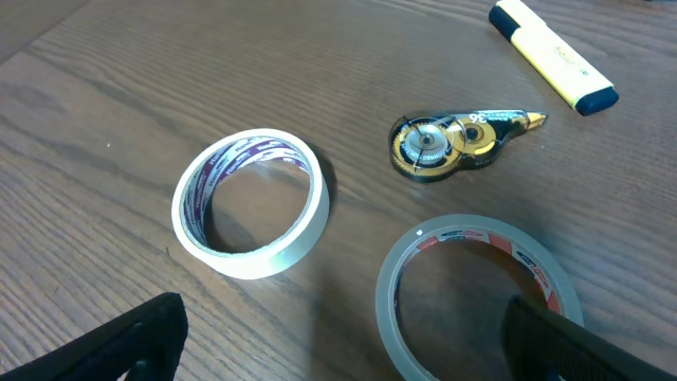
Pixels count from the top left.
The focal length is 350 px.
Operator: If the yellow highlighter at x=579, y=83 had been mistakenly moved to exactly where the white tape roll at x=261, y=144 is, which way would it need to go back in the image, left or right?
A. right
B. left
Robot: A
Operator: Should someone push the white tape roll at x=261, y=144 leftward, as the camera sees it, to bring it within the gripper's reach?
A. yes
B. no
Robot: B
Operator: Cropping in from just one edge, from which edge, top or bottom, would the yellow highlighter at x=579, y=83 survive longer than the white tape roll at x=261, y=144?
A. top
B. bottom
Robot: B
